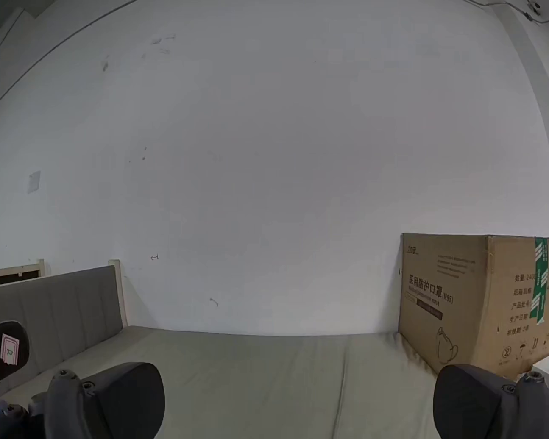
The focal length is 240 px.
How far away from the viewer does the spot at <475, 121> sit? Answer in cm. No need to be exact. The distance from the camera to the spot at <475, 121> is 100 cm.
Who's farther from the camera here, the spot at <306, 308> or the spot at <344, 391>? Between the spot at <344, 391> and the spot at <306, 308>, the one that lies farther from the camera is the spot at <306, 308>.
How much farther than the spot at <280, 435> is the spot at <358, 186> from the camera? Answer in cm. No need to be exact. Subtracting the depth of the spot at <280, 435> from that of the spot at <358, 186> gives 66 cm.
